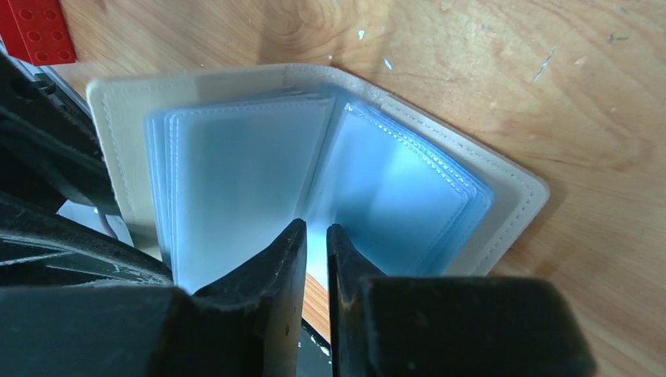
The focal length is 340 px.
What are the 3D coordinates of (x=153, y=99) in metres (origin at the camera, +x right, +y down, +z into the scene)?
(-0.051, -0.025, 0.096)

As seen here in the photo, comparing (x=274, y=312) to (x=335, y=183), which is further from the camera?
(x=335, y=183)

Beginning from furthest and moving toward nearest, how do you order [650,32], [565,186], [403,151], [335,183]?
[335,183] → [403,151] → [565,186] → [650,32]

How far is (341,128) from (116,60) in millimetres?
224

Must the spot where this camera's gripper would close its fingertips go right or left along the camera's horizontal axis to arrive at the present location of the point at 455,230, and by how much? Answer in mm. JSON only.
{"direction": "right", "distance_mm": 46}

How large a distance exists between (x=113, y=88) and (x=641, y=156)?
13.4 centimetres

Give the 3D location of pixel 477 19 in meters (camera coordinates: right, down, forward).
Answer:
(0.040, -0.046, 0.091)

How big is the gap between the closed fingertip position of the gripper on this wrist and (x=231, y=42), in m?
0.10

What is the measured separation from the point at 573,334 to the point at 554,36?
3.09 inches

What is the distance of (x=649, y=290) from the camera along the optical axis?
0.09 m

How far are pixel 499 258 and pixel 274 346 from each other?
0.247 ft

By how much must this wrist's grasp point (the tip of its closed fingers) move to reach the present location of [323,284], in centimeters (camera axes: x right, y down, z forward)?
(0.3, 3.1, 1.9)

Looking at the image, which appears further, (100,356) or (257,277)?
(257,277)

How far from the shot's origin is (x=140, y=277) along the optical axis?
5.12 inches

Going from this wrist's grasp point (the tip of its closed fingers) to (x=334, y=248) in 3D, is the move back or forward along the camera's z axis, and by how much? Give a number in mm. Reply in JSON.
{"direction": "back", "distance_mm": 40}

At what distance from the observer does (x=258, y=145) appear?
11.5cm

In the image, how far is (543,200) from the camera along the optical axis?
0.10 metres

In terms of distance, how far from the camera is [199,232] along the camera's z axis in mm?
125

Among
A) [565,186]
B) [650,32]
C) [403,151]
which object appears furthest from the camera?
[403,151]

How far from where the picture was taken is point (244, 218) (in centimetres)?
13.3

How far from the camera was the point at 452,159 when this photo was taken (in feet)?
0.34

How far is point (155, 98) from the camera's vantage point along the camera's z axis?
0.316 ft

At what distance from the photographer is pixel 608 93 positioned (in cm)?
7.9

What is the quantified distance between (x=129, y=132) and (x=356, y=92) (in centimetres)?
7.5

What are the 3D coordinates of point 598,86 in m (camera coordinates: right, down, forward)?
(0.064, -0.024, 0.080)

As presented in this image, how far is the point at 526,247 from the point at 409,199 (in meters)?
0.04

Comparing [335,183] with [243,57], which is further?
[243,57]
